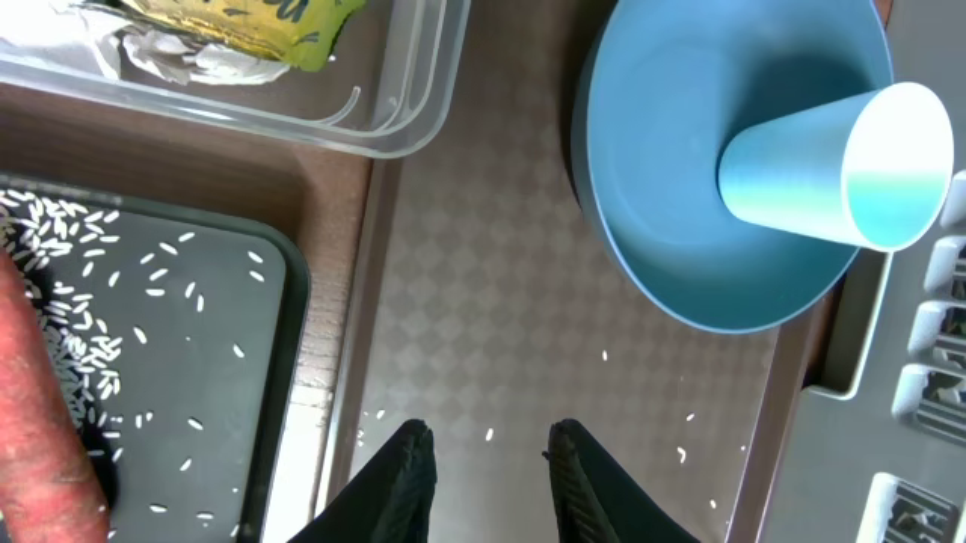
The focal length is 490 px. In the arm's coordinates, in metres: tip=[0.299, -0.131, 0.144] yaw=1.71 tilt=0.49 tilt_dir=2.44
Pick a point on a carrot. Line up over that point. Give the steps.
Carrot: pixel (52, 496)
Going straight down, the gripper lands at: (368, 303)
Offset right in the picture ≈ -0.118 m
Offset up in the picture ≈ -0.060 m
Picture right, in the arm's axes = (cos(yaw), sin(yaw)) = (cos(1.71), sin(1.71)) = (-0.139, 0.990)
Picture up, in the arm's axes = (-sin(yaw), cos(yaw)) = (-0.990, -0.139)
Move = offset right · picture right + offset up · picture up = -0.118 · (-0.139, 0.990) + (-0.060) · (-0.990, -0.139) = (0.076, -0.108) m
Target = tip + move = (0.299, -0.131) + (0.076, -0.108) = (0.375, -0.239) m
Distance to move = √(0.076² + (-0.108)²) = 0.132 m
Lined up to begin with (within 0.02 m)? 0.132 ≥ 0.02, so no
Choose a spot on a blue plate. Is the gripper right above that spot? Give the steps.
Blue plate: pixel (702, 68)
Going straight down, the gripper lands at: (368, 303)
Offset right in the picture ≈ 0.189 m
Offset up in the picture ≈ 0.126 m
Picture right, in the arm's axes = (cos(yaw), sin(yaw)) = (cos(1.71), sin(1.71)) = (-0.139, 0.990)
Picture up, in the arm's axes = (-sin(yaw), cos(yaw)) = (-0.990, -0.139)
Move = offset right · picture right + offset up · picture up = 0.189 · (-0.139, 0.990) + 0.126 · (-0.990, -0.139) = (-0.151, 0.170) m
Target = tip + move = (0.299, -0.131) + (-0.151, 0.170) = (0.148, 0.039) m
Distance to move = √((-0.151)² + 0.170²) = 0.227 m
Lined up (within 0.02 m)? 0.227 ≥ 0.02, so no
